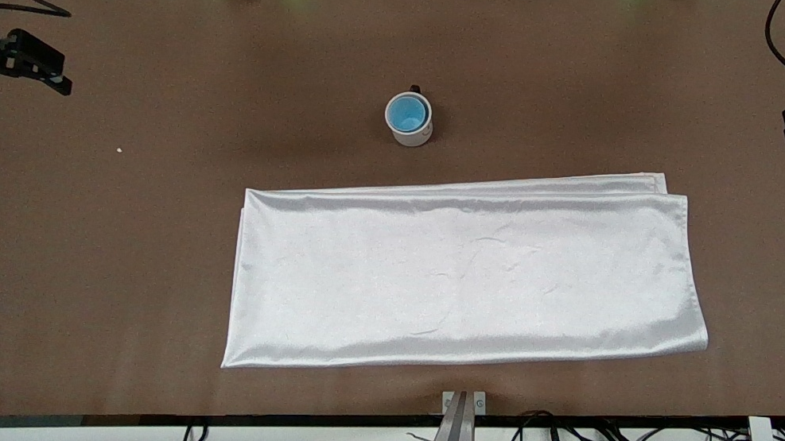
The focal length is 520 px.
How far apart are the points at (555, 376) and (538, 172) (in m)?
0.396
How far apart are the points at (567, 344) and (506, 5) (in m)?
0.765
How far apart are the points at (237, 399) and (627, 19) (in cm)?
115.0
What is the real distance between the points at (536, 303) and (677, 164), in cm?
42.2
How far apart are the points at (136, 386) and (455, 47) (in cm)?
93.8
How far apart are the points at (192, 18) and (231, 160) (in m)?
0.386
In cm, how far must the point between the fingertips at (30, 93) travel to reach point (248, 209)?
46.8
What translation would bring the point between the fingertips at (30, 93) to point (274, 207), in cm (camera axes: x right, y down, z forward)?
15.6, 18.5, 42.5
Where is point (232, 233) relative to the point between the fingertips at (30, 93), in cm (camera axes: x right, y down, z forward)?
7.0, 23.7, 42.3
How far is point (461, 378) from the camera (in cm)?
96.5
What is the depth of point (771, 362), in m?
0.973
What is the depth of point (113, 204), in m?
1.106
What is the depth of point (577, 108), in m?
1.158
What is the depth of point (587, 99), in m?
1.164
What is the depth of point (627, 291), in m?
1.015
